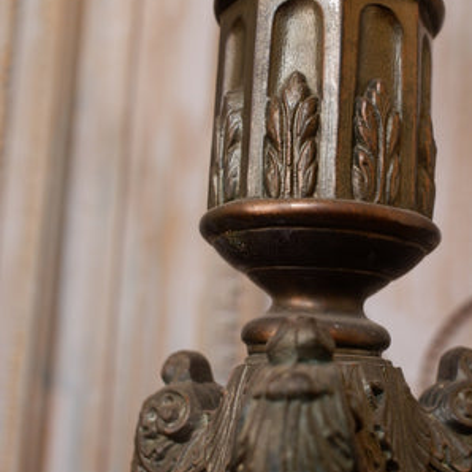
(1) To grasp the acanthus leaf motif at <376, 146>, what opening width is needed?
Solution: 1 cm
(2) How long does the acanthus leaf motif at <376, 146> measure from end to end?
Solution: 3 cm
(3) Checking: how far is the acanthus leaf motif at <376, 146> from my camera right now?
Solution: 34 cm
